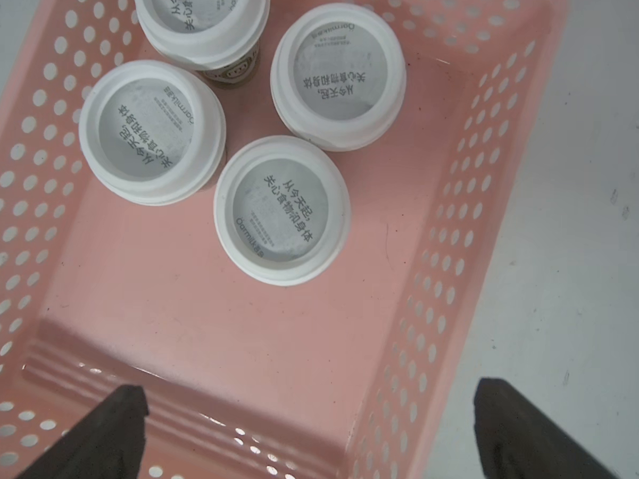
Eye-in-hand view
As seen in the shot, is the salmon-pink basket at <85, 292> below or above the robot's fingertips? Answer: Above
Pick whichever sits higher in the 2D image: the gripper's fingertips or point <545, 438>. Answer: The gripper's fingertips
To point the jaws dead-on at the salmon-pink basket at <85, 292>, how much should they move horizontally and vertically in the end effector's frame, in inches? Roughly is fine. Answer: Left: 6 in; down: 3 in
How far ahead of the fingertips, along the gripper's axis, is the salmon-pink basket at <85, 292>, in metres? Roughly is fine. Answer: 0.13 m
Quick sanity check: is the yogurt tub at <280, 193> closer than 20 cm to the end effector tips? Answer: Yep
